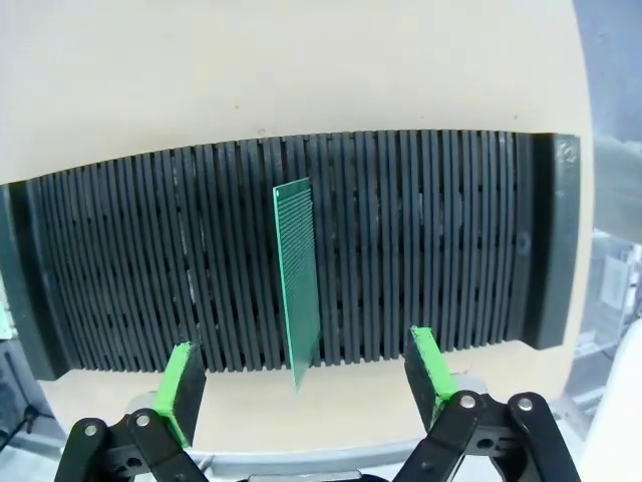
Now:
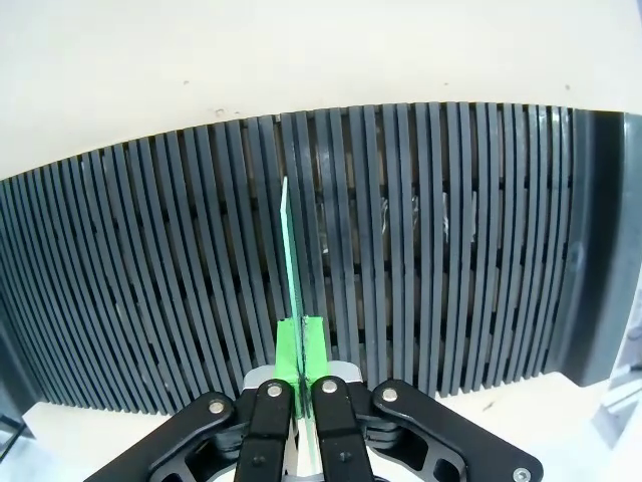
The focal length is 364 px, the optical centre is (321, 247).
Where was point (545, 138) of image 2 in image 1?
[494, 153]
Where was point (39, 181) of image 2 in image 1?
[114, 171]
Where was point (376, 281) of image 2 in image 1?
[372, 260]
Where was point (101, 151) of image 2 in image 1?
[172, 151]
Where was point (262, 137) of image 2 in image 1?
[295, 150]
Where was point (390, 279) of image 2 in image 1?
[382, 259]
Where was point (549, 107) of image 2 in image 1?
[497, 132]
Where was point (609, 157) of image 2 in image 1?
[544, 167]
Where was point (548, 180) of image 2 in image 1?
[497, 184]
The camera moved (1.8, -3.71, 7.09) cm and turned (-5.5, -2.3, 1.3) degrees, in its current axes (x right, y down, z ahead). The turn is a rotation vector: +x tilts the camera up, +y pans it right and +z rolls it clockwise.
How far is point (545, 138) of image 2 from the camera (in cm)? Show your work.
Match in image 1: (494, 153)
Lens distortion: too large to triangulate
Depth by eye ≈ 16.2 cm
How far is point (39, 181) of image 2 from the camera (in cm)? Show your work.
Match in image 1: (114, 171)
Lens distortion: too large to triangulate
Depth by eye ≈ 16.6 cm
